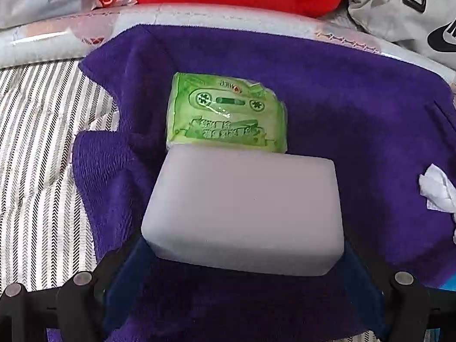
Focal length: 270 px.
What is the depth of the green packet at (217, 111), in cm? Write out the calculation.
Real size ≈ 7.4 cm
Edges: (167, 109), (285, 115)
Size in pixels = √((285 − 167)² + (115 − 109)²) = 118 px
Distance = focal length × real size / size in pixels = 270 × 7.4 / 118 = 16.9 cm
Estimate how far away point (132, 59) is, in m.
0.150
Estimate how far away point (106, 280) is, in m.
0.069
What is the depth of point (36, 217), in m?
0.130
